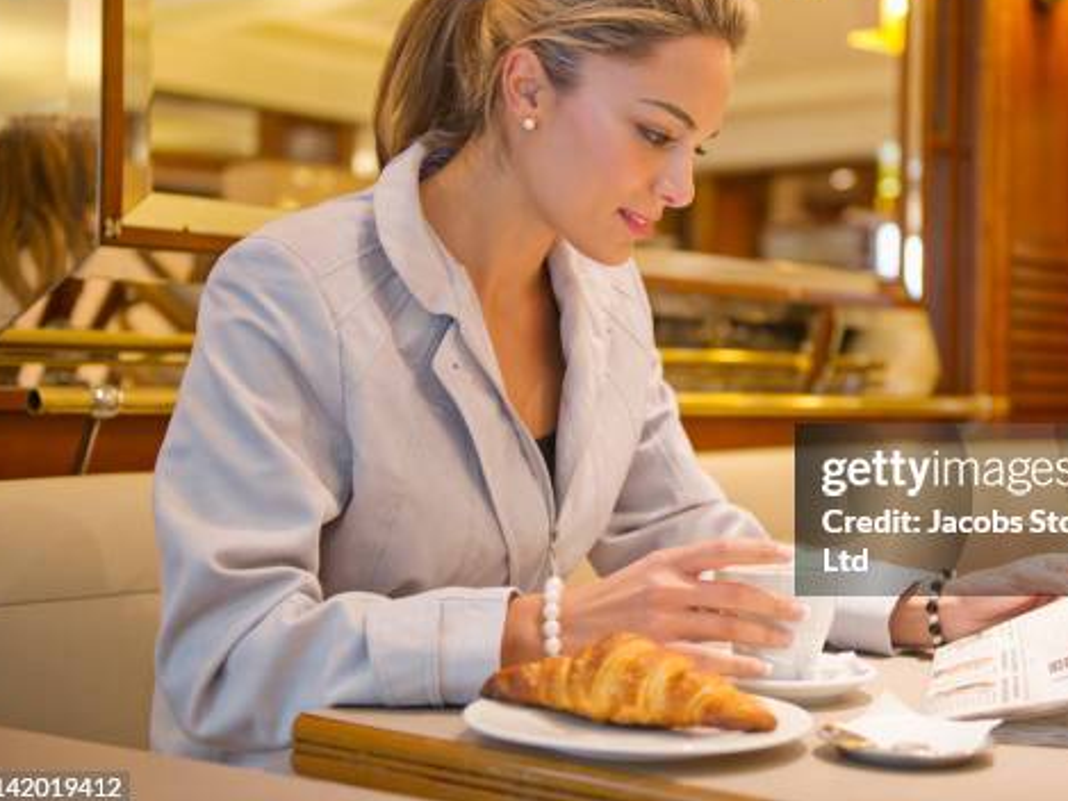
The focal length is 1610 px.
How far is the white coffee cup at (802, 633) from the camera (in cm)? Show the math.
Endpoints: (719, 571), (813, 673)
True span ~ 9.7 cm
Apparent span = sqrt((813 - 719)**2 + (673 - 571)**2) = 139 px
Distance from the camera = focal length * true span / apparent span = 1610 * 9.7 / 139 = 112.4 cm
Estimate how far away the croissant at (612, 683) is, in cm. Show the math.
Endpoints: (483, 692), (770, 710)
True span ~ 16.5 cm
Apparent span = sqrt((770 - 483)**2 + (710 - 692)**2) = 288 px
Distance from the camera = focal length * true span / apparent span = 1610 * 16.5 / 288 = 92.2 cm
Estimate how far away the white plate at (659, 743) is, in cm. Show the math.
Endpoints: (468, 730), (814, 730)
True span ~ 19.5 cm
Apparent span = 814 - 468 = 346 px
Distance from the camera = focal length * true span / apparent span = 1610 * 19.5 / 346 = 90.7 cm
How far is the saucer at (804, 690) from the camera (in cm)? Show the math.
Endpoints: (742, 684), (876, 671)
True span ~ 9.1 cm
Apparent span = sqrt((876 - 742)**2 + (684 - 671)**2) = 135 px
Distance from the camera = focal length * true span / apparent span = 1610 * 9.1 / 135 = 108.5 cm
